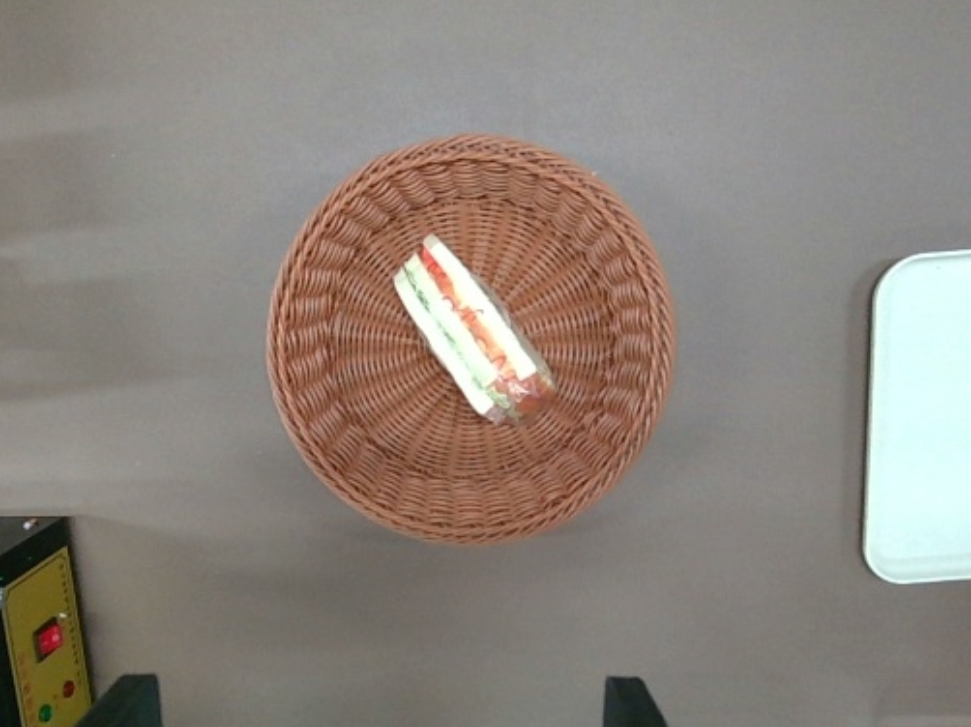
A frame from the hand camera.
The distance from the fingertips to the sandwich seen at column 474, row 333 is 353 millimeters.
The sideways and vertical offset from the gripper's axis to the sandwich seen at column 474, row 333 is 34 millimeters right and 71 millimeters up.
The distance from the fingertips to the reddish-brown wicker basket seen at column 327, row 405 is 438 millimeters.
